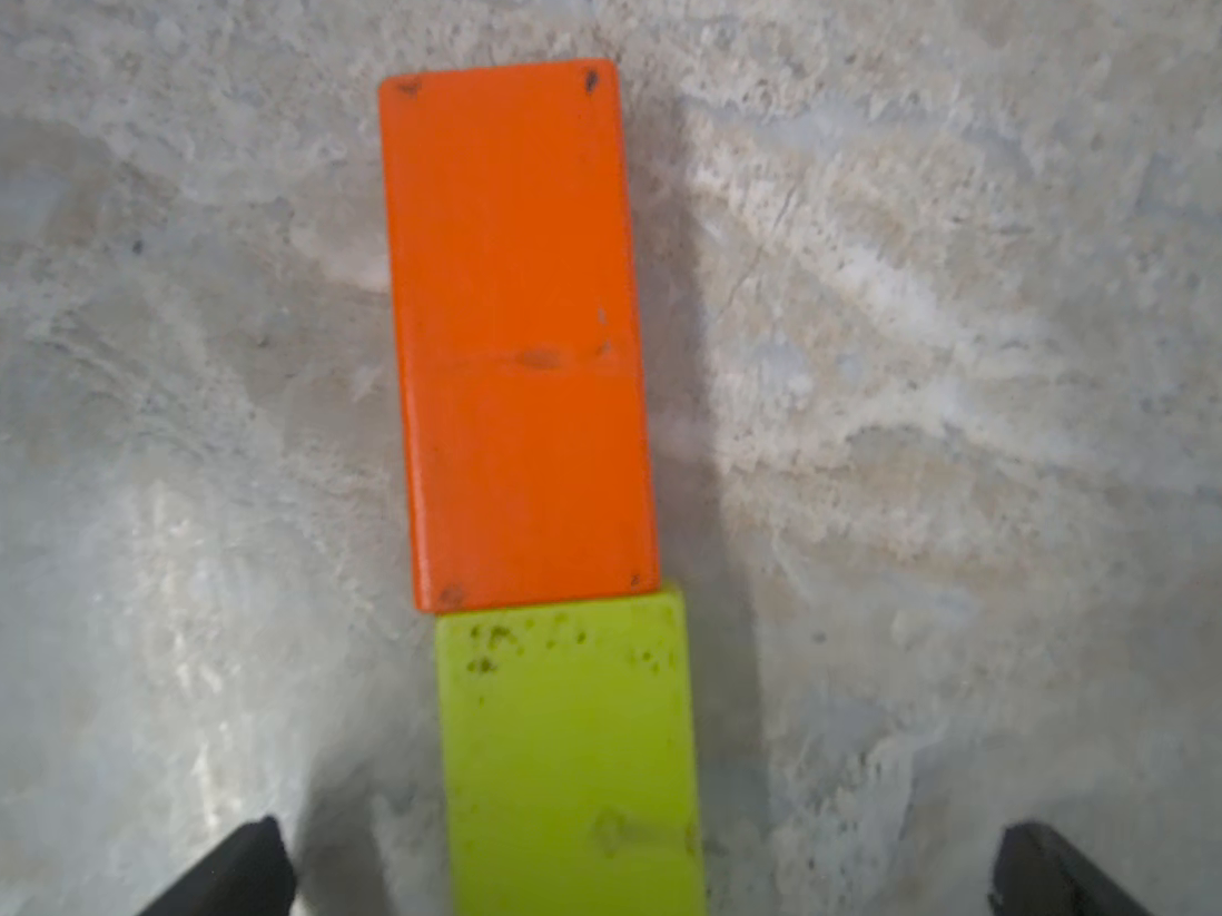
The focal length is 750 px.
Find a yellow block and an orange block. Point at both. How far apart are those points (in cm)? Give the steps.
Yellow block: at (564, 682), depth ≈ 8.9 cm
Orange block: at (505, 186), depth ≈ 9.1 cm
Offset across the image ≈ 5.6 cm
Depth offset = 9.1 - 8.9 = 0.2 cm
Straight-line distance = √(offset across the image² + depth offset²) = √(5.6² + 0.2²) = 5.6 cm
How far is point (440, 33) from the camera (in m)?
0.106
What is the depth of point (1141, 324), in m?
0.107
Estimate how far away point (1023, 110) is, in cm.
10.7
